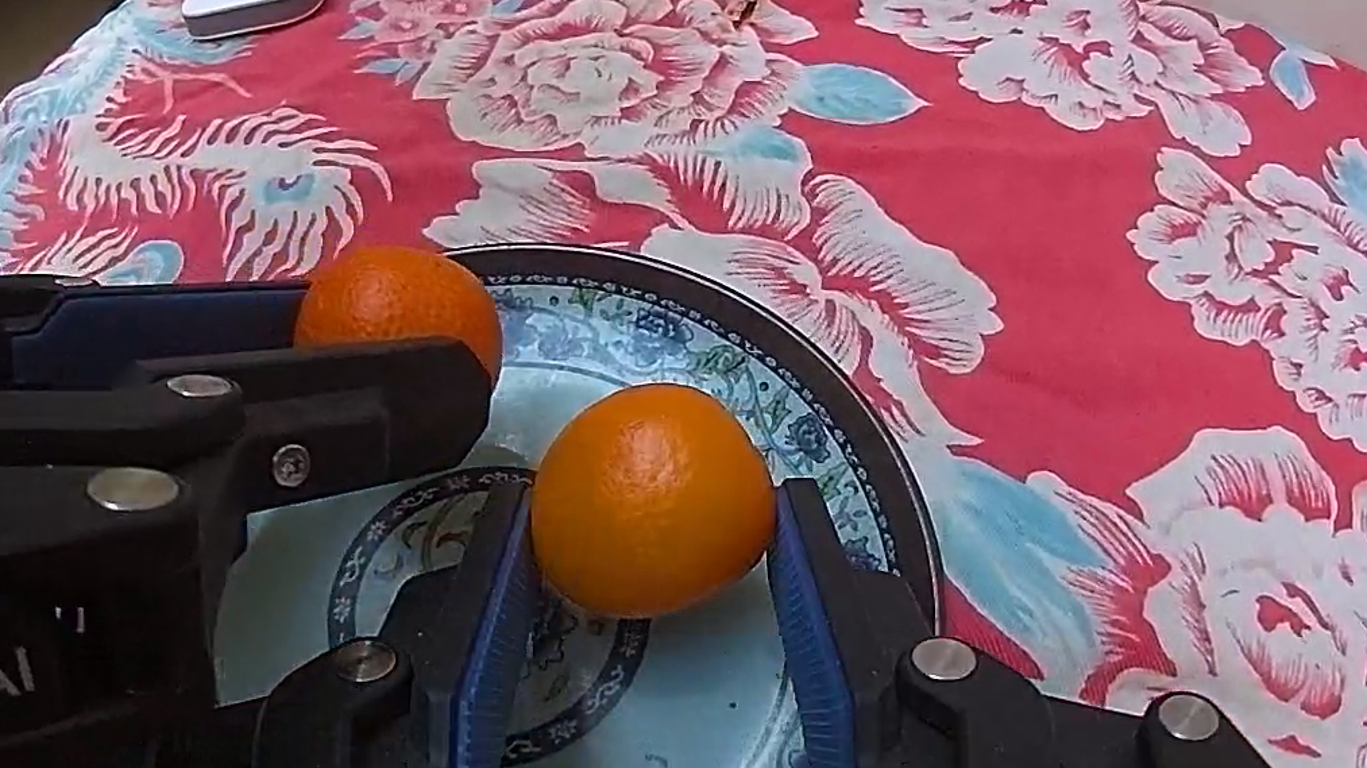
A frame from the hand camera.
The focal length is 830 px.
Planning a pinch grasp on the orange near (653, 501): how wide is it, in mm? 33 mm.
